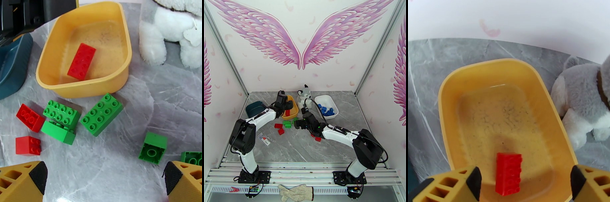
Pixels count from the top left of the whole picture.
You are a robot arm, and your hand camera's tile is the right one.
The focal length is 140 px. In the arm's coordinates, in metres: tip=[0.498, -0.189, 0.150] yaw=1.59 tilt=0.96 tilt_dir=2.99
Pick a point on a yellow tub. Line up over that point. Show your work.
Yellow tub: pixel (447, 86)
Going straight down, the gripper lands at: (511, 170)
Offset right in the image ≈ -0.109 m
Offset up in the image ≈ 0.112 m
Image right, in the arm's axes = (cos(yaw), sin(yaw)) = (cos(1.59), sin(1.59)) = (-0.019, 1.000)
Image up, in the arm's axes = (-sin(yaw), cos(yaw)) = (-1.000, -0.019)
Move = offset right · image right + offset up · image up = -0.109 · (-0.019, 1.000) + 0.112 · (-1.000, -0.019) = (-0.110, -0.111) m
Target = tip + move = (0.498, -0.189) + (-0.110, -0.111) = (0.388, -0.300) m
Distance to move = √((-0.110)² + (-0.111)²) = 0.156 m
Lined up before the move (within 0.02 m)? 0.156 ≥ 0.02, so no
